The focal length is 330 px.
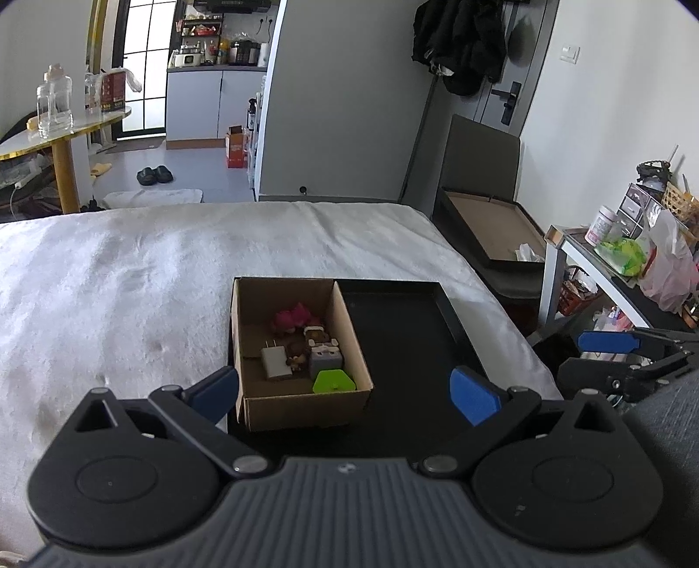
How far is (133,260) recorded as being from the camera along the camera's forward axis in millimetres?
579

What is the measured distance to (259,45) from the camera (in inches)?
87.08

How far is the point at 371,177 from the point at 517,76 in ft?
3.53

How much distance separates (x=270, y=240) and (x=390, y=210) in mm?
390

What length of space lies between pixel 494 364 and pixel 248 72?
8.975 feet

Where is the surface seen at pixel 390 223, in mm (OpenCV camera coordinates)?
(127, -179, 870)

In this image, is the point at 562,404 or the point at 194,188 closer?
the point at 562,404

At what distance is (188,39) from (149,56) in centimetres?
45.2

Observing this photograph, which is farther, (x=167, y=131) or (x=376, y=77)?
(x=167, y=131)

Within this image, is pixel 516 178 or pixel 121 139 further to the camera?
pixel 121 139

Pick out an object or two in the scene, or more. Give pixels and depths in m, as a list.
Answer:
- cardboard box (302, 404): 0.333 m
- black tray (406, 323): 0.580 m
- pink toy (292, 315): 0.471 m
- white bed (109, 279): 0.515 m
- white charger (275, 364): 0.424 m
- grey figurine (325, 356): 0.427 m

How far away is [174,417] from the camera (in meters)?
0.07

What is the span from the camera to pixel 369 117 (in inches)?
63.71

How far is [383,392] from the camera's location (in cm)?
45.5

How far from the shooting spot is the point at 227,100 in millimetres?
2256

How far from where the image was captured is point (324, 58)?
1333mm

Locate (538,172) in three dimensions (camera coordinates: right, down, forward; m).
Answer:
(0.737, -0.441, 1.010)

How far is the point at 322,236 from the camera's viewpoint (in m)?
0.77
